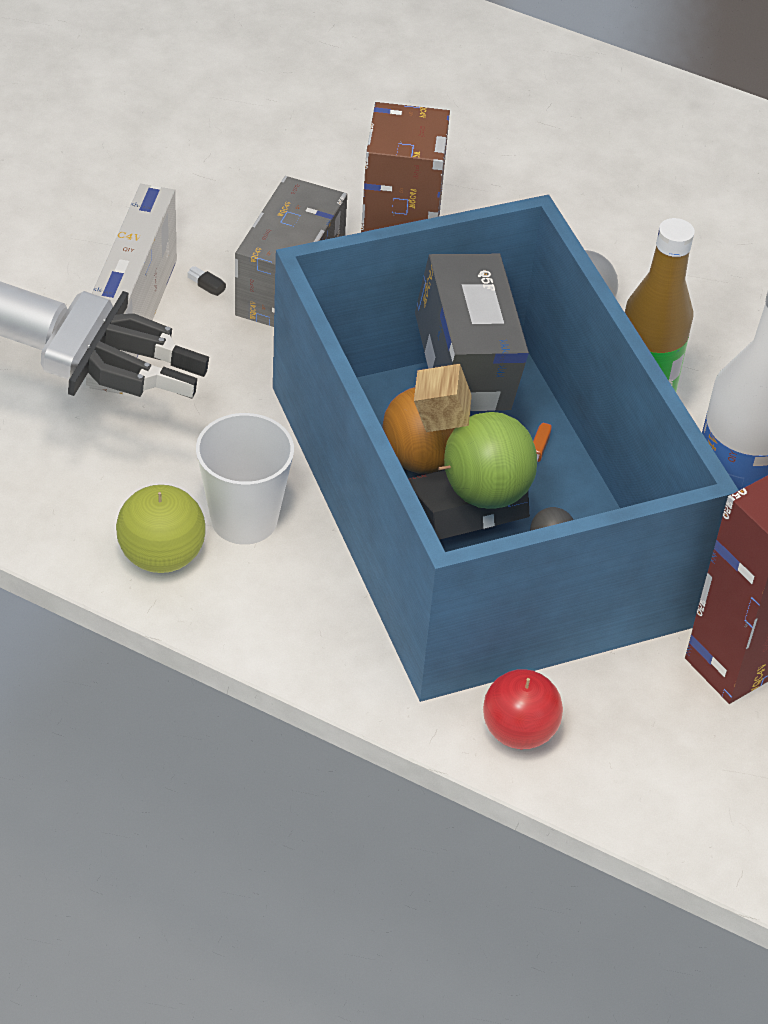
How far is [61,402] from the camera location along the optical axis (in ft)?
6.28

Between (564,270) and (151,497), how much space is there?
423mm

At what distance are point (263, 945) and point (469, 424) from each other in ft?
2.52

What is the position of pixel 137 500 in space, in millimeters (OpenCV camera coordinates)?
(-207, -10, 1751)

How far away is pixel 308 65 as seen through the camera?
2271mm

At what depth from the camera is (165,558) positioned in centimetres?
174.5

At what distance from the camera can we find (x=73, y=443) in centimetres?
188.0

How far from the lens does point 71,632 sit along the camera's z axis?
2.52 meters

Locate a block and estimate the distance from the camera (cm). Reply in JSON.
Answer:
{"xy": [442, 398], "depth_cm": 172.2}

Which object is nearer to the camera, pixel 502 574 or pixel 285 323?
pixel 502 574

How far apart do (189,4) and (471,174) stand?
41.4 cm

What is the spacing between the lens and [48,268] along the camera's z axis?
203.2cm

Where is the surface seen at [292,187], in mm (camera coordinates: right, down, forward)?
(-88, -312, 2008)

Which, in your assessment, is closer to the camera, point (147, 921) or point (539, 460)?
point (539, 460)

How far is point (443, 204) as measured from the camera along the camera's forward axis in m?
2.13

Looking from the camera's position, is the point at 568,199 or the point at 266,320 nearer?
the point at 266,320

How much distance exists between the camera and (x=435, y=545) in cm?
159.9

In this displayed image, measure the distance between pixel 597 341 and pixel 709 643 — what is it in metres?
0.29

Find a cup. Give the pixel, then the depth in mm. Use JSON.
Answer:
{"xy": [244, 460], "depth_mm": 1820}
